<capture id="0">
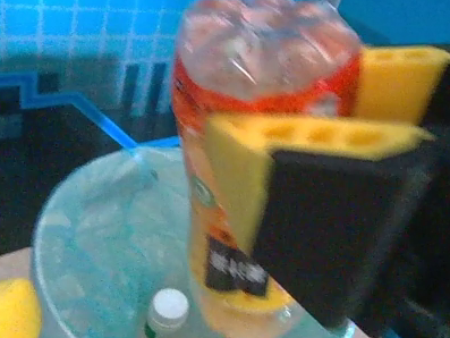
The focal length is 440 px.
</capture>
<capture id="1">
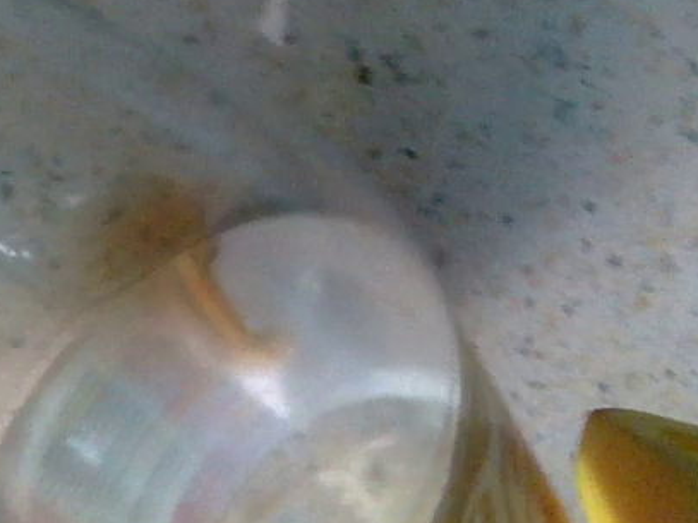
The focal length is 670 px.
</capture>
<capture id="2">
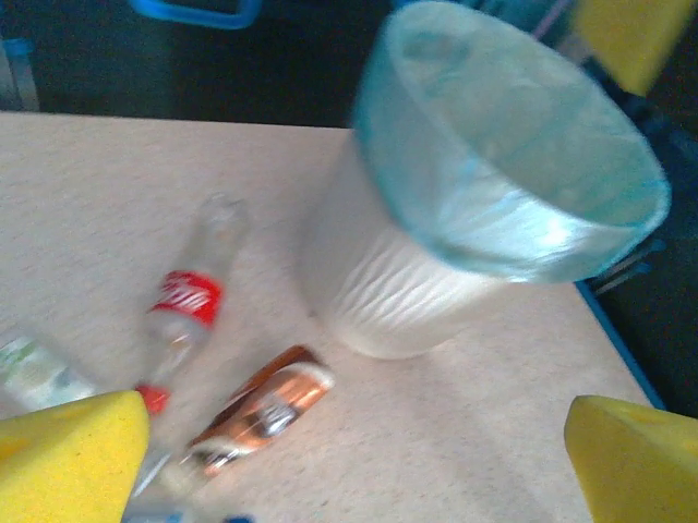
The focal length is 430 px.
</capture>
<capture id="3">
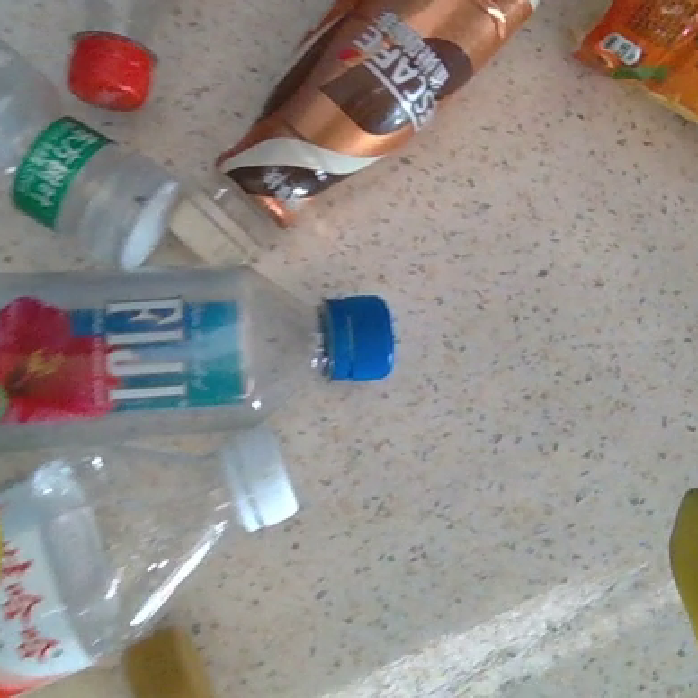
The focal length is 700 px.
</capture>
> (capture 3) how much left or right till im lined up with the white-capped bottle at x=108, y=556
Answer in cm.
6.6 cm to the left, more or less.
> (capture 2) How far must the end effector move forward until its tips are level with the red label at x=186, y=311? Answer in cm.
It's 25.3 cm.
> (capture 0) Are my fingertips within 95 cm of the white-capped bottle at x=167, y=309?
Yep
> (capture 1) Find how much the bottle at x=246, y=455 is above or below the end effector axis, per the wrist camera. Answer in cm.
2.7 cm down.
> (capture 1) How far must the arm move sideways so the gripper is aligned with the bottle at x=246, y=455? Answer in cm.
0.5 cm to the left to line up with the bottle at x=246, y=455.
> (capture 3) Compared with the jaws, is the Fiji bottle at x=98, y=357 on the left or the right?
For the Fiji bottle at x=98, y=357, it's left.
